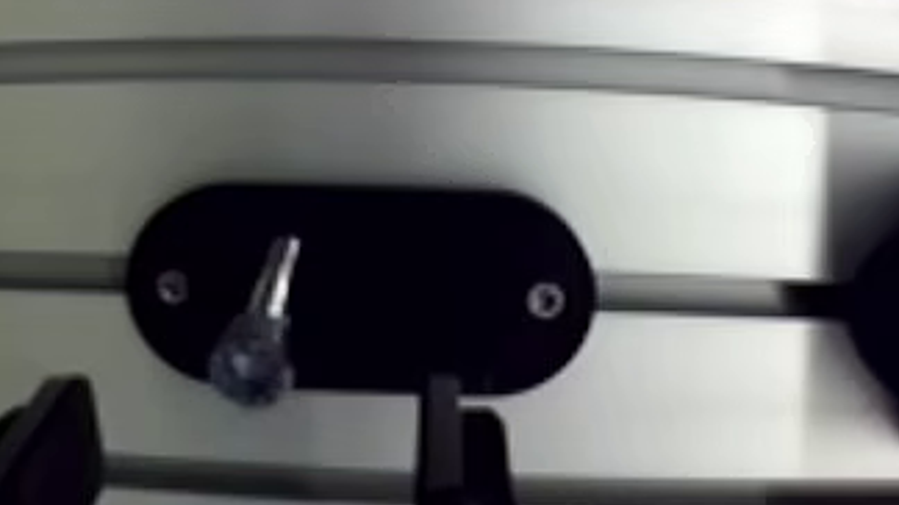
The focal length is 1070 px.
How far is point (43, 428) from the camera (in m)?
0.149
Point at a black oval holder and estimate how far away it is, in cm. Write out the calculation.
Pixel: (431, 270)
Endpoints: (125, 283), (594, 295)
Size in the image = sqrt((594 - 125)^2 + (295 - 283)^2) = 469 px
Physical size: about 10.3 cm
Distance = focal length * physical size / size in the image = 1070 * 10.3 / 469 = 23.5 cm
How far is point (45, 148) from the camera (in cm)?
23.5
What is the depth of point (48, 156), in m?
0.235
